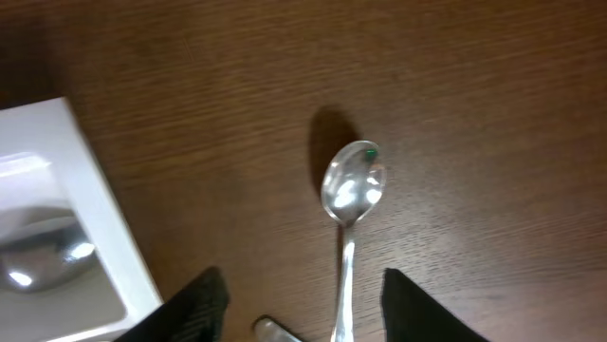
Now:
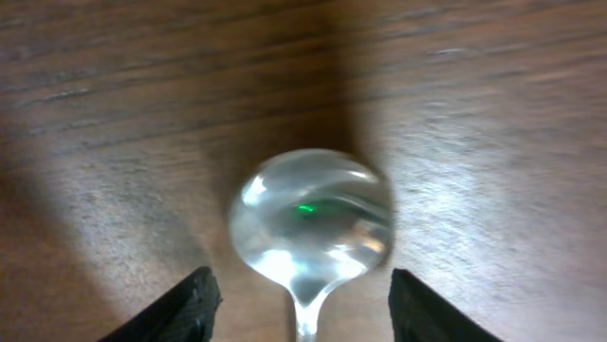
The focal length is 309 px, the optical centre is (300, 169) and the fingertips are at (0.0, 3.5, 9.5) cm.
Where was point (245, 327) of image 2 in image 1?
[316, 255]
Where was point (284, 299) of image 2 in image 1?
[337, 231]
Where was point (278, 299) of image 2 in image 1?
[334, 232]
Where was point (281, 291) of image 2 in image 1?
[336, 225]
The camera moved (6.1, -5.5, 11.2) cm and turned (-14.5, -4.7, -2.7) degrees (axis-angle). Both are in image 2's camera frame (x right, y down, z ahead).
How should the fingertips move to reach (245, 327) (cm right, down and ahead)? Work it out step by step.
In image 1: (316, 255)
Lens distortion: small
Without the rotation = (316, 255) rotated by (14.5, 4.7, 2.7) degrees = (338, 176)
Parallax in y = 176 - 327 = -151 px
Pixels from centre = 176 - 169 = 7 px
Depth = (focal length * move down - pixels from centre * move ahead) / parallax = (309 * (-5.5) - 7 * 11.2) / (-151) = (-1699.5 - 78.4) / (-151) = -1777.9 / (-151) = 11.8 cm
Right of the camera = (x - centre x) * depth / focal length = (245 - 300) * 11.8 / 309 = -2.1 cm
Down from the camera = (y - centre y) * depth / focal length = (327 - 169) * 11.8 / 309 = 6.0 cm
Offset = (right, down, depth) - fingertips = (-2.1, 6.0, 11.8) - (0.0, 3.5, 9.5) = (-2.1, 2.5, 2.3) cm
Between the fingers? no
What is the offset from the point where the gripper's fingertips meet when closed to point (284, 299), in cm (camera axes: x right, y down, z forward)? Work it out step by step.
In image 1: (337, 231)
Lens distortion: small
Without the rotation = (337, 231) rotated by (14.5, 4.7, 2.7) degrees = (361, 154)
Parallax in y = 154 - 299 = -145 px
Pixels from centre = 154 - 169 = -15 px
Depth = (focal length * move down - pixels from centre * move ahead) / parallax = (309 * (-5.5) - (-15) * 11.2) / (-145) = (-1699.5 - (-168)) / (-145) = -1531.5 / (-145) = 10.6 cm
Right of the camera = (x - centre x) * depth / focal length = (284 - 300) * 10.6 / 309 = -0.5 cm
Down from the camera = (y - centre y) * depth / focal length = (299 - 169) * 10.6 / 309 = 4.5 cm
Offset = (right, down, depth) - fingertips = (-0.5, 4.5, 10.6) - (0.0, 3.5, 9.5) = (-0.5, 1.0, 1.1) cm
Between the fingers? maybe
